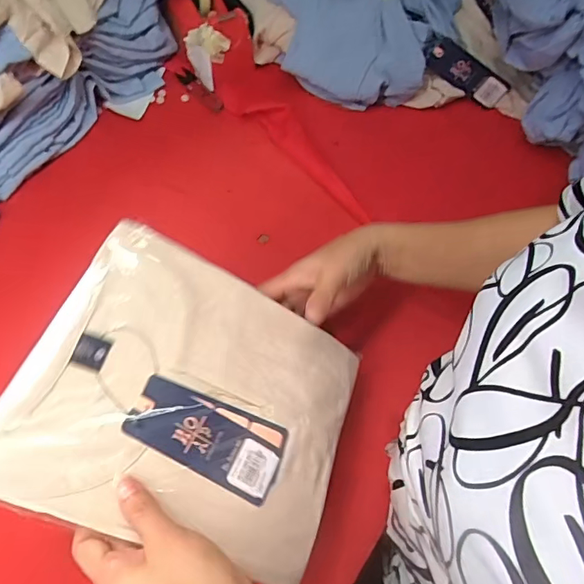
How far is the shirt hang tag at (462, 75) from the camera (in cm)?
67.2
